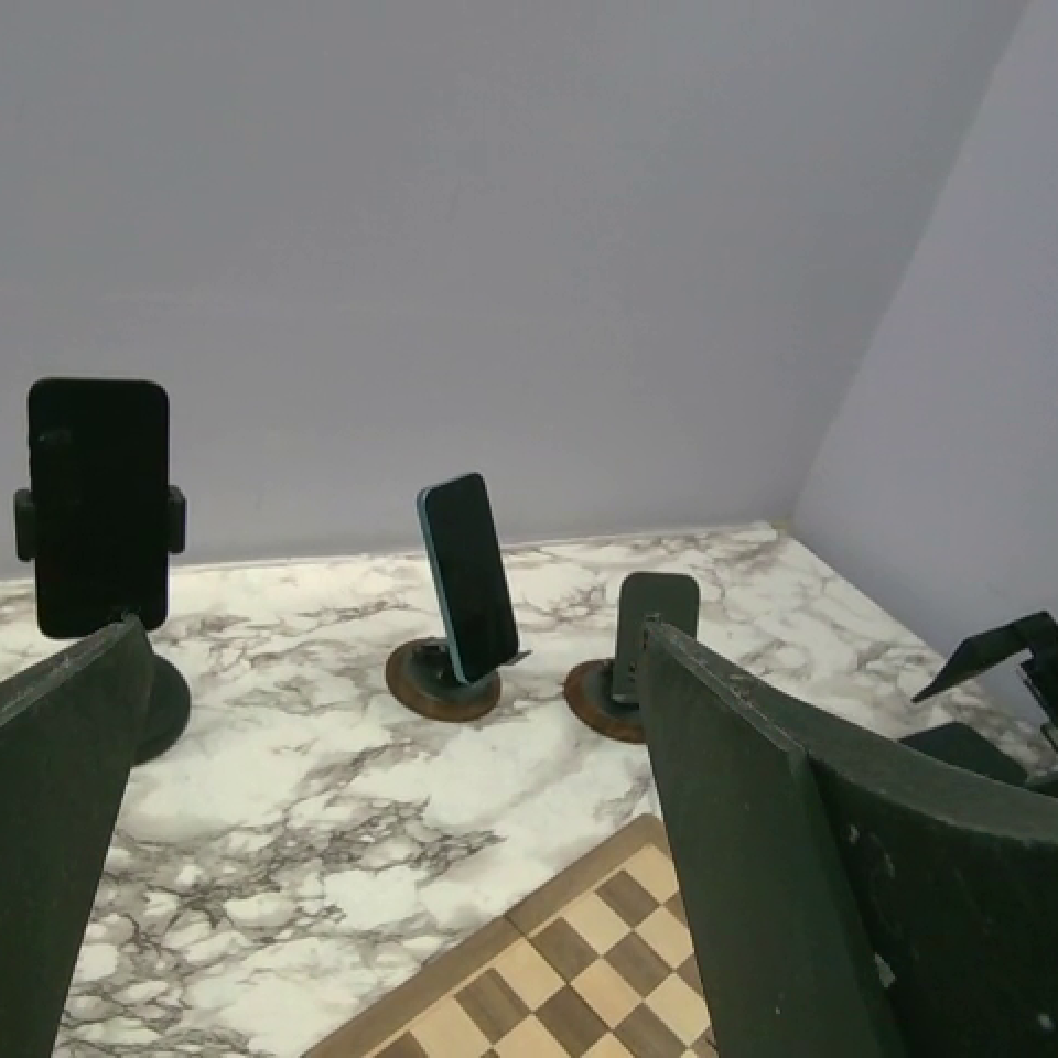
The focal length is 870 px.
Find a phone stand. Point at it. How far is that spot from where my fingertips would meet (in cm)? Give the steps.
Where the fingertips would meet: at (389, 648), depth ≈ 14.9 cm
Phone stand: at (424, 682), depth ≈ 67.2 cm
Ahead = object depth - fingertip depth = 67.2 - 14.9 = 52.3 cm
Right of the fingertips ≈ 0.4 cm
Down from the fingertips ≈ 9.2 cm
Distance = sqrt(ahead^2 + right^2 + down^2) = sqrt(52.3^2 + 0.4^2 + 9.2^2) = 53.1 cm
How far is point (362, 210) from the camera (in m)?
0.659
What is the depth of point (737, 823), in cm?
10.3
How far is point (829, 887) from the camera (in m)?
0.079
